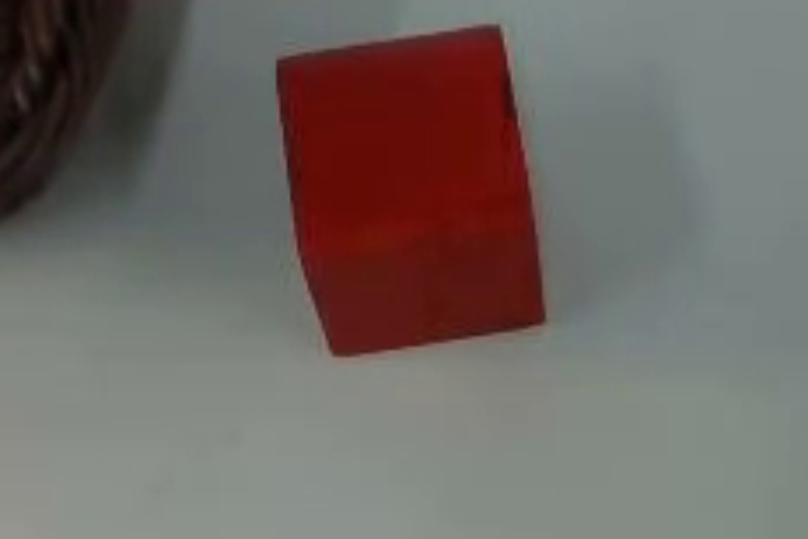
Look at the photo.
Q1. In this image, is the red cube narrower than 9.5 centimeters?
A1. yes

